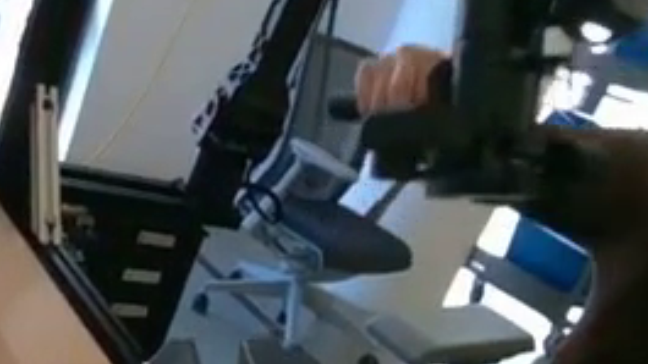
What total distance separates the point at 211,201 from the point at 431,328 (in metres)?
0.297

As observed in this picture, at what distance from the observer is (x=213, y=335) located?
247.1 cm

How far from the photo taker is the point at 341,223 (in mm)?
2565

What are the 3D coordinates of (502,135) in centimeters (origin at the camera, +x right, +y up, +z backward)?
(9.2, 2.4, -46.3)

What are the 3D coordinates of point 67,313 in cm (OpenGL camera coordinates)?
(-18.1, -9.3, -53.3)

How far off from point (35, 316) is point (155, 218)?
0.300 m

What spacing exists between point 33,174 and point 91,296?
0.523 feet

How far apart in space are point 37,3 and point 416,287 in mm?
2785

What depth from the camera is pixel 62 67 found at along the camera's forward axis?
0.690m

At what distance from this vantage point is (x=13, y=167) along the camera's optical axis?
0.685 meters

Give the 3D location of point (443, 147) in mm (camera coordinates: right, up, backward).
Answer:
(62, 18, -464)

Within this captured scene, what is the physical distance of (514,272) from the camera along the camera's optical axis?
330.3 cm

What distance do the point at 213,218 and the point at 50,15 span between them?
0.291m

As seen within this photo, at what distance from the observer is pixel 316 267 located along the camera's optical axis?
7.923ft

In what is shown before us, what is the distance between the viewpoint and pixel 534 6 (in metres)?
0.464

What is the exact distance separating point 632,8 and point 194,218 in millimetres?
503

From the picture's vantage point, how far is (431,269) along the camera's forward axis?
334.3cm

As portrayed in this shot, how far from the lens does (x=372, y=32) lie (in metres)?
2.880
